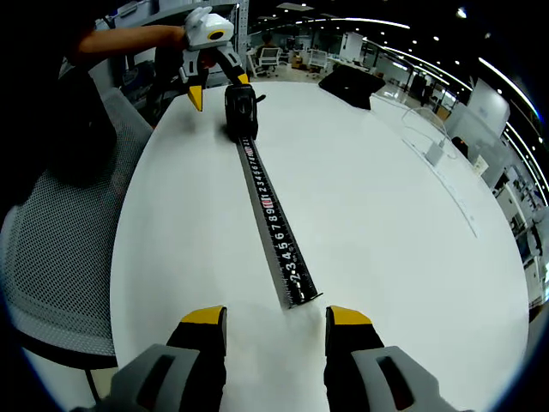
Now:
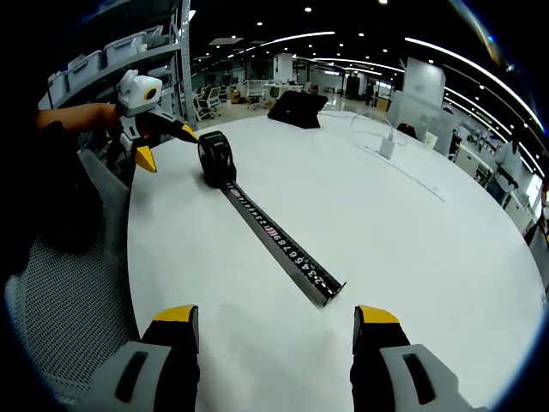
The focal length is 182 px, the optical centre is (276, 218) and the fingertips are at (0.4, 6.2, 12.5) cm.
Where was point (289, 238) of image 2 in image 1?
[283, 215]
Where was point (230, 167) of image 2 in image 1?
[252, 123]
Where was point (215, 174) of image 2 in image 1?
[235, 127]
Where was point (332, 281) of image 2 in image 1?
[309, 284]
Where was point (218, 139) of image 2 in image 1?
[244, 92]
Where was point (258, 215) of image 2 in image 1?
[261, 181]
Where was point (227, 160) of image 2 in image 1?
[250, 115]
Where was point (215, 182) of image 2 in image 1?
[234, 136]
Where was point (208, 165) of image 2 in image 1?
[230, 116]
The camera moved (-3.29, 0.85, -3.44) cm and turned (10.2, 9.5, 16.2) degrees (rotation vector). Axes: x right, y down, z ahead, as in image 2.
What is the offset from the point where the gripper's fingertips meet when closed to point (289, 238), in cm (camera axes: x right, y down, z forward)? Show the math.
Match in image 1: (283, 215)
Lens distortion: small
Without the rotation = (283, 215) rotated by (-10.2, -9.5, -16.2) degrees = (256, 250)
Shift in x = 256 - 289 = -33 px
Pixels from centre = 256 - 276 = -20 px
Depth = (focal length * move right - pixels from centre * move ahead) / shift = (182 * (-3.29) - (-20) * (-3.44)) / (-33) = (-598.78 - 68.8) / (-33) = -667.58 / (-33) = 20.2 cm
Right of the camera = (x - centre x) * depth / focal length = (289 - 276) * 20.2 / 182 = 1.4 cm
Down from the camera = (y - centre y) * depth / focal length = (238 - 218) * 20.2 / 182 = 2.2 cm
From the fingertips = (right, down, depth) - fingertips = (1.4, 2.2, 20.2) - (0.4, 6.2, 12.5) = (1.0, -4.0, 7.7) cm
Between the fingers? no
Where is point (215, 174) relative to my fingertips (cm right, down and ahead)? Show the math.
Match in image 1: (235, 127)
Lens distortion: too large to triangulate
Depth ≈ 28.6 cm
Right of the camera ≈ -10.2 cm
Down from the camera ≈ -7.3 cm
From the fingertips = (right, down, depth) - fingertips = (-10.2, -7.3, 28.6) - (0.4, 6.2, 12.5) = (-10.6, -13.5, 16.1) cm
Between the fingers? no
